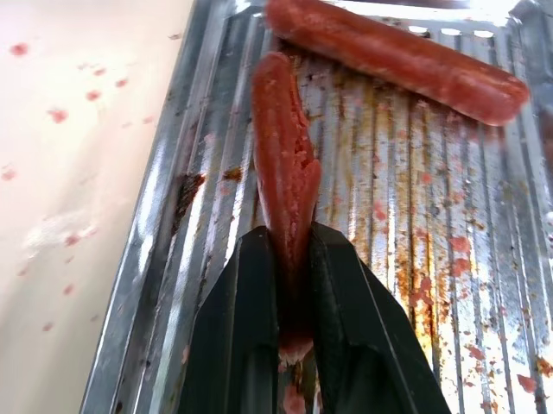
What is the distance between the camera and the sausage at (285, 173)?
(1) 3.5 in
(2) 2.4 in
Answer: (1)
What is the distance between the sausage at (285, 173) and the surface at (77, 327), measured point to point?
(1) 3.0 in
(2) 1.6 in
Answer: (1)
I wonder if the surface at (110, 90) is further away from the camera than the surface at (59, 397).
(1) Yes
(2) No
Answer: (1)
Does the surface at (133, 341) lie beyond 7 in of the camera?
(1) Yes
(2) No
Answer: (2)
